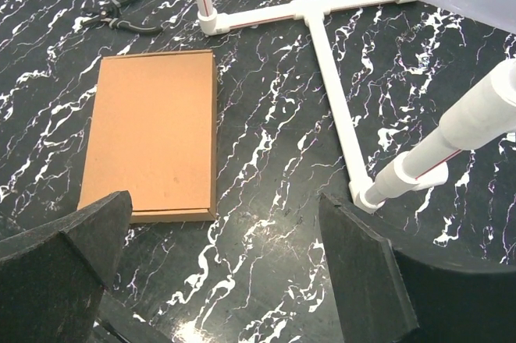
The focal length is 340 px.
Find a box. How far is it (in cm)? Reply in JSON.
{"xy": [151, 155], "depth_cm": 47.9}
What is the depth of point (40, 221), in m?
0.522
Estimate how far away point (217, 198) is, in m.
0.513
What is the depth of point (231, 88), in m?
0.582
